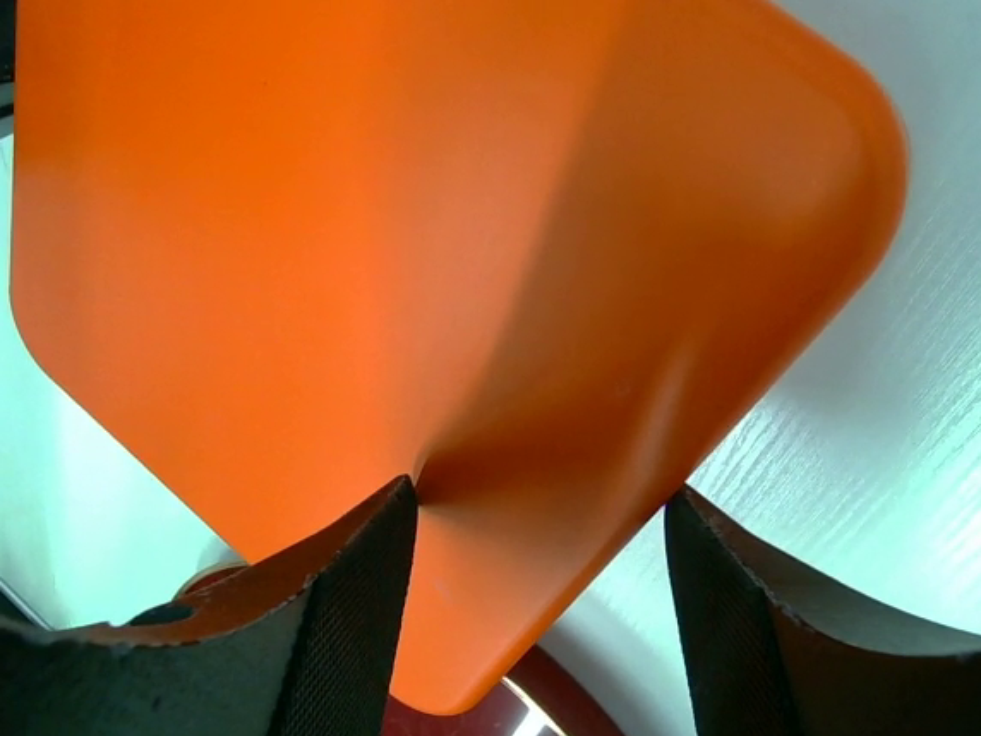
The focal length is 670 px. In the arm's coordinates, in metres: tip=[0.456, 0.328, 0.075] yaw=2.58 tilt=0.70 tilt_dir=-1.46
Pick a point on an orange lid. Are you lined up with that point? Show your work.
Orange lid: pixel (498, 249)
Going straight down, the gripper lands at: (538, 492)
Gap right in the image ≈ -0.002 m
Gap up in the image ≈ 0.053 m
Image right, in the arm's axes = (cos(yaw), sin(yaw)) = (cos(2.58), sin(2.58)) = (-0.846, 0.533)
Image up, in the arm's axes = (-sin(yaw), cos(yaw)) = (-0.533, -0.846)
Move = gap right · image right + gap up · image up = -0.002 · (-0.846, 0.533) + 0.053 · (-0.533, -0.846) = (-0.027, -0.046) m
New position = tip + move = (0.456, 0.328) + (-0.027, -0.046) = (0.429, 0.282) m
Length of the move = √((-0.027)² + (-0.046)²) = 0.053 m
Lined up (within 0.02 m)? 0.053 ≥ 0.02, so no
